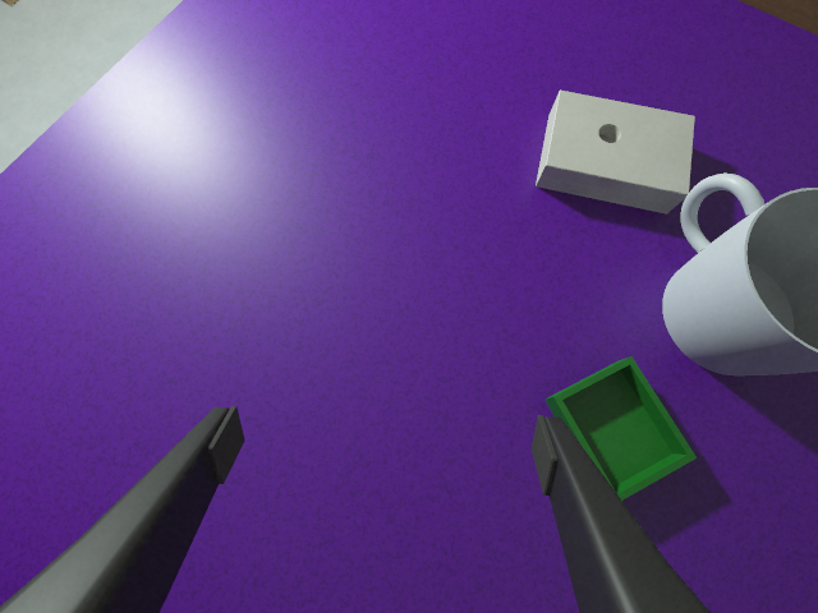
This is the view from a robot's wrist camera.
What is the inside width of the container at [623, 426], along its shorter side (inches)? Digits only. 2
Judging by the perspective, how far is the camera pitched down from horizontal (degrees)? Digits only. 74
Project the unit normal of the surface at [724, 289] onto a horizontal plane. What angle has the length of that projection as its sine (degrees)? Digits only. 88
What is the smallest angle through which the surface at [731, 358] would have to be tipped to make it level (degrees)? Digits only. 86
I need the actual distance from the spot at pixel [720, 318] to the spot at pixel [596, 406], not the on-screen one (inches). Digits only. 4
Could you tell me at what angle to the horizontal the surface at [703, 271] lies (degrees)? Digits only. 87
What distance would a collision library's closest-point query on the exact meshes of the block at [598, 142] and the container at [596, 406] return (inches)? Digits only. 5
